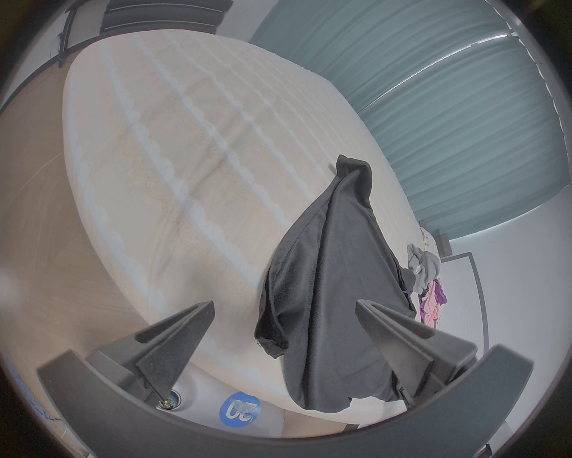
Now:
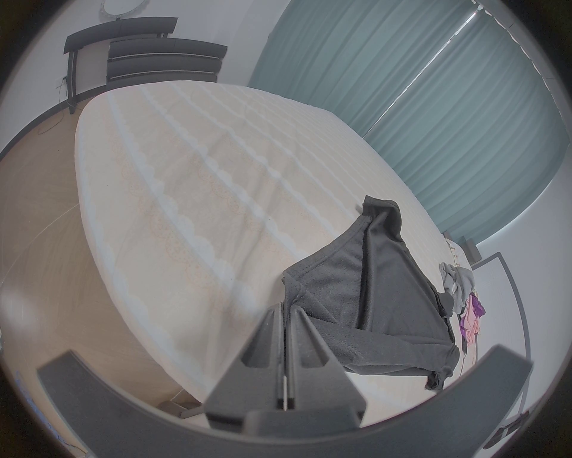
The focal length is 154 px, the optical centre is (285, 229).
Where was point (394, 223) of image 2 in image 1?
[364, 184]
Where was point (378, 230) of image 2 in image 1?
[348, 191]
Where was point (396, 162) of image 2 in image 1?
[386, 144]
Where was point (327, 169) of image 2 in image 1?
[305, 126]
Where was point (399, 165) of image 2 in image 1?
[389, 147]
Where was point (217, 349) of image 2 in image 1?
[161, 256]
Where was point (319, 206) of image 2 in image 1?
[287, 153]
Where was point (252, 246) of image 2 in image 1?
[210, 171]
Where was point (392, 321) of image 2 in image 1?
[346, 274]
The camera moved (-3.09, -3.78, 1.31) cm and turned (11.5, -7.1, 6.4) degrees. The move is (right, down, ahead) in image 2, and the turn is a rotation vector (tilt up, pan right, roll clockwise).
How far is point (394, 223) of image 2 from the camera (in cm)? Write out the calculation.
In image 1: (364, 184)
Lens distortion: too large to triangulate
Depth ≈ 26.7 cm
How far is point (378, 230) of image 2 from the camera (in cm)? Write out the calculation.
In image 1: (348, 191)
Lens distortion: too large to triangulate
Depth ≈ 26.9 cm
